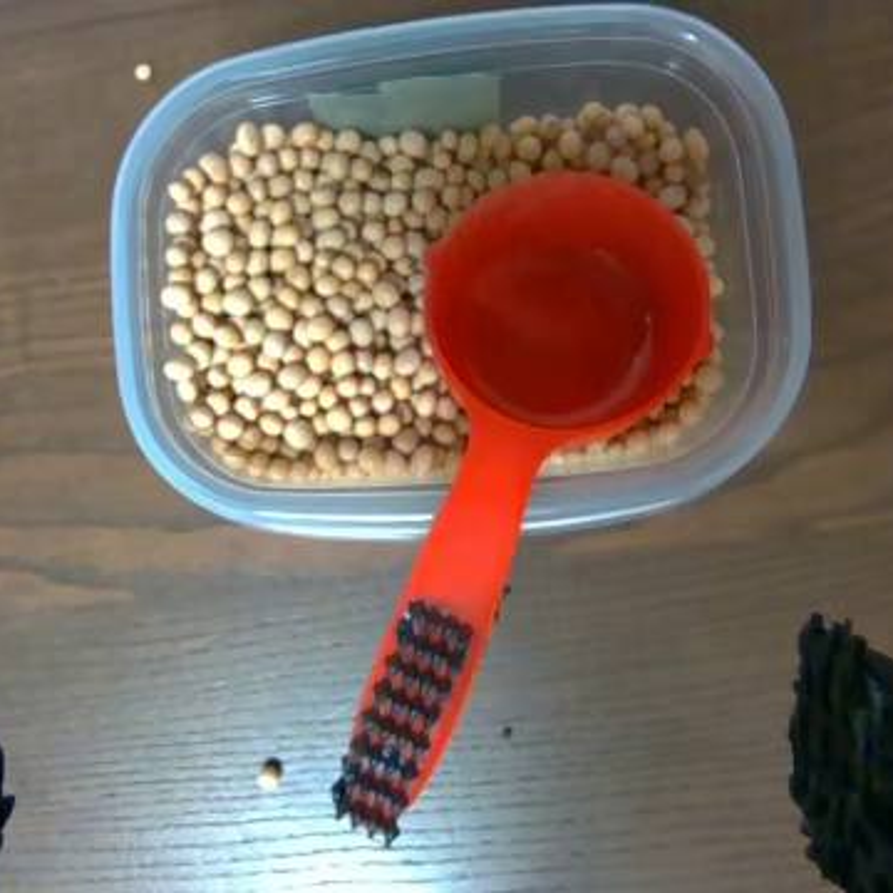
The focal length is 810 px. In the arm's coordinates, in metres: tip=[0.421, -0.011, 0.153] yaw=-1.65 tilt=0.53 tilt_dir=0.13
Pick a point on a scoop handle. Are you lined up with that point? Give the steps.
Scoop handle: at (435, 631)
Spot straight below the gripper: (410, 635)
Offset right in the picture ≈ 0.006 m
Offset up in the picture ≈ 0.001 m
Picture right, in the arm's axes = (cos(yaw), sin(yaw)) = (cos(-1.65), sin(-1.65)) = (-0.079, -0.997)
Picture up, in the arm's axes = (-sin(yaw), cos(yaw)) = (0.997, -0.079)
Move = offset right × picture right + offset up × picture up = 0.006 × (-0.079, -0.997) + 0.001 × (0.997, -0.079) = (0.001, -0.006) m
New position = tip + move = (0.421, -0.011) + (0.001, -0.006) = (0.422, -0.017) m
Distance to move = √(0.001² + (-0.006)²) = 0.006 m
Lined up (within 0.02 m)? 0.006 < 0.02, so yes
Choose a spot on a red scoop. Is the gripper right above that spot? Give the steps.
Red scoop: at (534, 373)
Spot straight below the gripper: (410, 635)
Offset right in the picture ≈ 0.028 m
Offset up in the picture ≈ 0.060 m
Picture right, in the arm's axes = (cos(yaw), sin(yaw)) = (cos(-1.65), sin(-1.65)) = (-0.079, -0.997)
Picture up, in the arm's axes = (-sin(yaw), cos(yaw)) = (0.997, -0.079)
Move = offset right × picture right + offset up × picture up = 0.028 × (-0.079, -0.997) + 0.060 × (0.997, -0.079) = (0.058, -0.033) m
New position = tip + move = (0.421, -0.011) + (0.058, -0.033) = (0.479, -0.044) m
Distance to move = √(0.058² + (-0.033)²) = 0.067 m
Lined up (within 0.02 m)? 0.067 ≥ 0.02, so no
